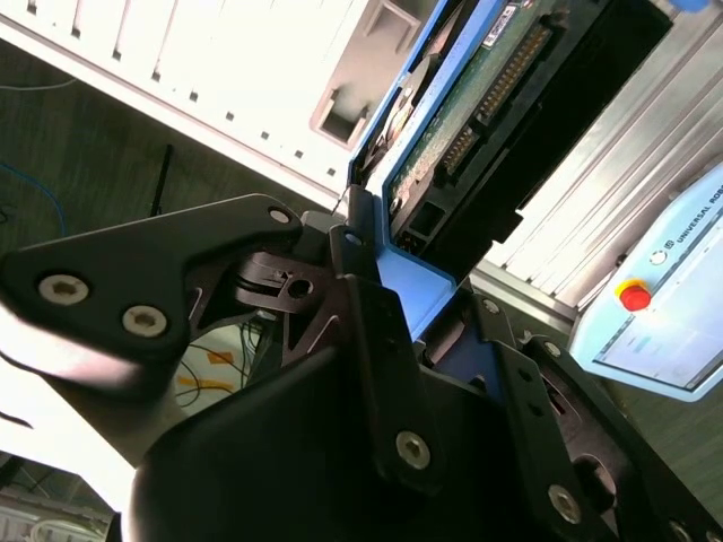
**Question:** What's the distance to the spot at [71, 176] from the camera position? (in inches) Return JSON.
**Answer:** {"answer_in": 53.8}

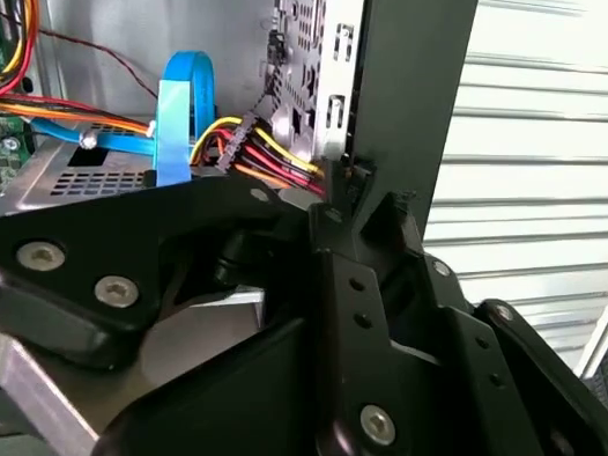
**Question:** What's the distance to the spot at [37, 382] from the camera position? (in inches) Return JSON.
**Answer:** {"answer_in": 2.6}

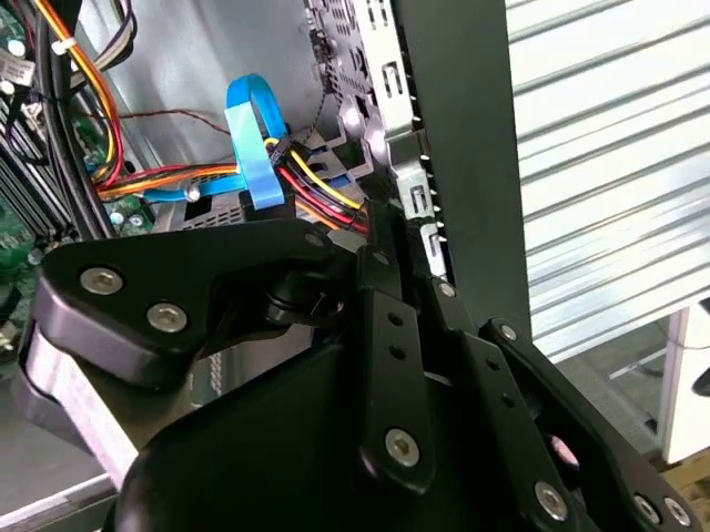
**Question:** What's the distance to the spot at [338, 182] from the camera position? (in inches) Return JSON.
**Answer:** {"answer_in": 8.7}

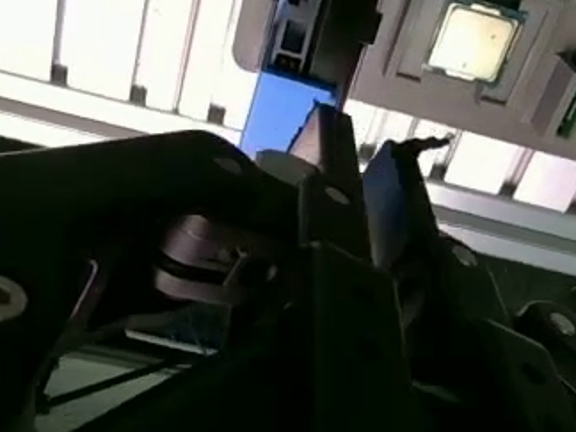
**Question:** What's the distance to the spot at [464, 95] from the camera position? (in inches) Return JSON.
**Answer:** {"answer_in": 13.2}

